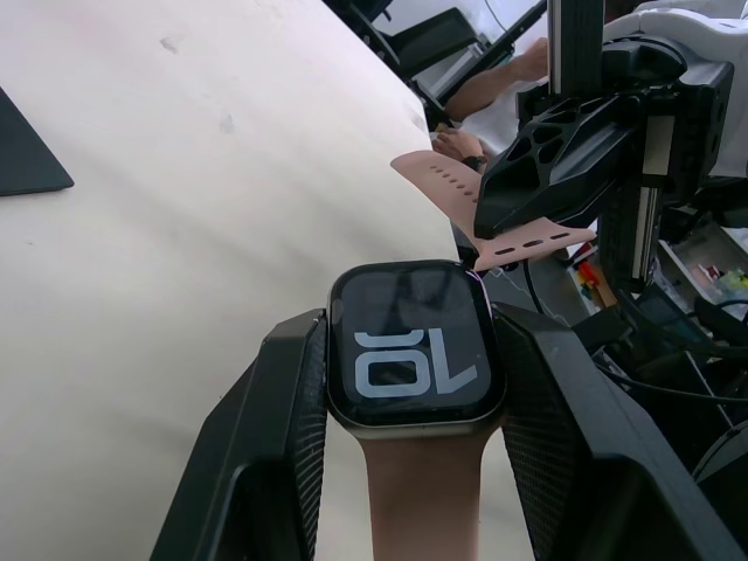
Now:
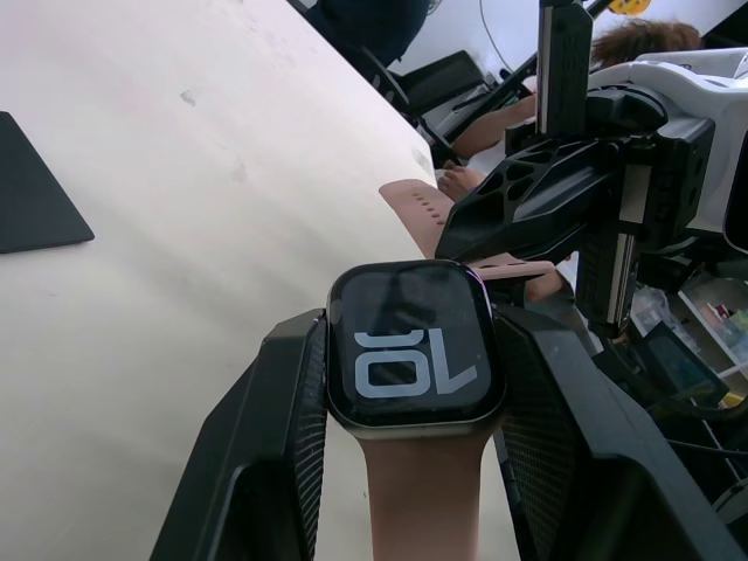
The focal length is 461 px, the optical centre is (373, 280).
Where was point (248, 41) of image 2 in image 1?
out of view
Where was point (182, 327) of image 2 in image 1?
[174, 280]
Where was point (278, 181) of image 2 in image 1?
[269, 135]
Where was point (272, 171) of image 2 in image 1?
[262, 124]
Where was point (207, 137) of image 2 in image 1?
[192, 87]
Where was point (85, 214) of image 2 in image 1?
[64, 162]
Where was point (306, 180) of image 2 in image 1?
[298, 134]
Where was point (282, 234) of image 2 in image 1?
[275, 188]
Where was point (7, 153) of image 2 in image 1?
out of view
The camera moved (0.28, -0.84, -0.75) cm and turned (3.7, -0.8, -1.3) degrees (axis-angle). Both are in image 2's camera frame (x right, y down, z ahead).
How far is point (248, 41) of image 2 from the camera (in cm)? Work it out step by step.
In image 1: out of view, so can't triangulate
Depth by eye ~ 39.7 cm
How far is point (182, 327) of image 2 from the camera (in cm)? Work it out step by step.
In image 1: (174, 280)
Lens distortion: small
With the camera's turn undone = (174, 280) rotated by (-3.7, 0.8, 1.3) degrees = (181, 305)
Parallax in y = 305 - 327 = -22 px
Pixels from centre = 305 - 280 = 25 px
Depth = (focal length * move down - pixels from centre * move ahead) / parallax = (461 * (-0.84) - 25 * (-0.75)) / (-22) = (-387.24 - (-18.75)) / (-22) = -368.49 / (-22) = 16.7 cm
